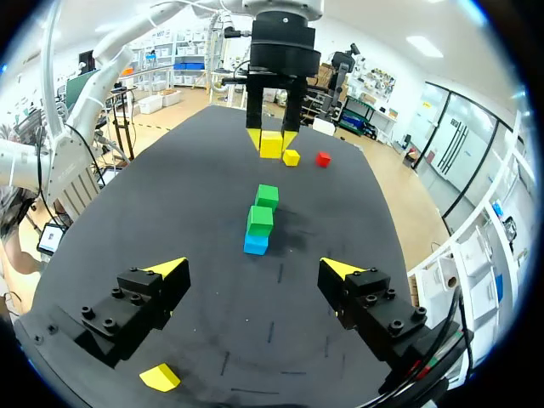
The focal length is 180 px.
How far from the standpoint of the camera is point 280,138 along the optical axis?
9.51 inches

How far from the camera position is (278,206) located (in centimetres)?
34.0

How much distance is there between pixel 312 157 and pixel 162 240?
0.444 meters

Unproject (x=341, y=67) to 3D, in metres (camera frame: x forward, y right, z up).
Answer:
(1.790, 1.107, 1.782)

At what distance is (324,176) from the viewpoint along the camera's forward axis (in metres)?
0.448

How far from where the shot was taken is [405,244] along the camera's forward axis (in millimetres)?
1346

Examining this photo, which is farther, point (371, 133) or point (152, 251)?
point (371, 133)

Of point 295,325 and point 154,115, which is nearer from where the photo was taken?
point 295,325

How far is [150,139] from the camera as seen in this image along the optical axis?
1.741 metres

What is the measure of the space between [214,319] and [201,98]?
12.094 ft

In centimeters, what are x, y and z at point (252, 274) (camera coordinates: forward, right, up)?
(23.7, -1.0, -10.7)

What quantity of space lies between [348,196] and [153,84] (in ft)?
14.065

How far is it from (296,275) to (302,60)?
266 mm

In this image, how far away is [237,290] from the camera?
8.50 inches

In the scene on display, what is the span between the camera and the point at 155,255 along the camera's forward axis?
22.0 cm

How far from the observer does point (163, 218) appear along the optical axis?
269 mm

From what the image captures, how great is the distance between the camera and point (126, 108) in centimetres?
215.1

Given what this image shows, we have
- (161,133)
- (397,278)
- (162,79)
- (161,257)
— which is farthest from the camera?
(162,79)

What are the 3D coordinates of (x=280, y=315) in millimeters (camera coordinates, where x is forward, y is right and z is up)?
(199, 27, -155)

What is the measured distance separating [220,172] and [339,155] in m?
0.408

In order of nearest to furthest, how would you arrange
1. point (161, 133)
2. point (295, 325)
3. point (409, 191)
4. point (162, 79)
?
point (295, 325)
point (161, 133)
point (409, 191)
point (162, 79)

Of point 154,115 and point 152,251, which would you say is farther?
point 154,115

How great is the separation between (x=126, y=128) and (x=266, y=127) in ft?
4.432
